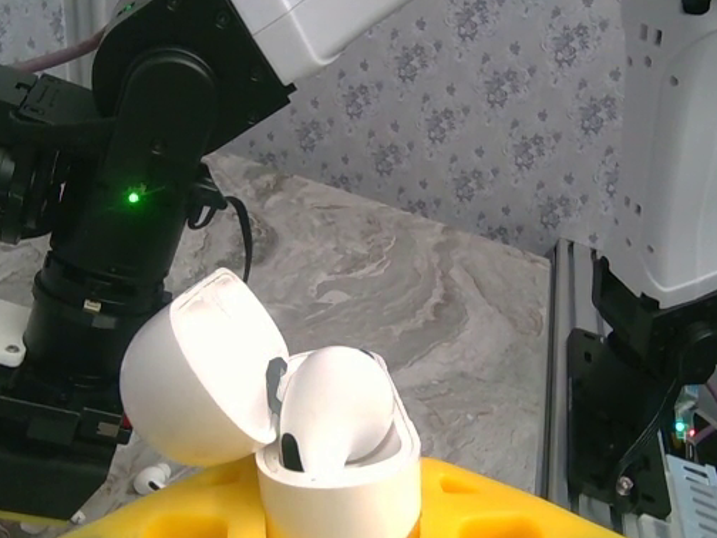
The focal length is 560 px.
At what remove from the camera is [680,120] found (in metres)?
0.296

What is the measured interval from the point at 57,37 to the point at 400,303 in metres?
0.636

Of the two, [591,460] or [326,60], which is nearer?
[326,60]

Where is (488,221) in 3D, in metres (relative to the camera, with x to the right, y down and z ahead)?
(0.177, -0.065, 0.770)

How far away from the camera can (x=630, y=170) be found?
0.340 meters

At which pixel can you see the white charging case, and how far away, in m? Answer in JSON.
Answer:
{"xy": [336, 501], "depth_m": 0.063}

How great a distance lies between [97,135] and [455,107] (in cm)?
57.1

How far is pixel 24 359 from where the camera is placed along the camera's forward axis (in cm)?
25.4

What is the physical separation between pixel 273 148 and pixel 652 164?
0.585 m

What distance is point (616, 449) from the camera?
1.392ft

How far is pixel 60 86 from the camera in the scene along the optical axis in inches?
9.49

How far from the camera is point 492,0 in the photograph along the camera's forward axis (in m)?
0.649

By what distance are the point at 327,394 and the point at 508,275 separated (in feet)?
1.946

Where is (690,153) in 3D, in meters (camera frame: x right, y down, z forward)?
(0.179, -0.063, 0.308)

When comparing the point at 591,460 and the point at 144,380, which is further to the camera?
the point at 591,460

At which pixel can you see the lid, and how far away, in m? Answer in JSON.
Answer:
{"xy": [199, 387], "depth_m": 0.070}

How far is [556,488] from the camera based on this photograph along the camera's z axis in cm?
39.8

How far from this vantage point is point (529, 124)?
69.8 centimetres

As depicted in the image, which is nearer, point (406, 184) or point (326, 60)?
point (326, 60)
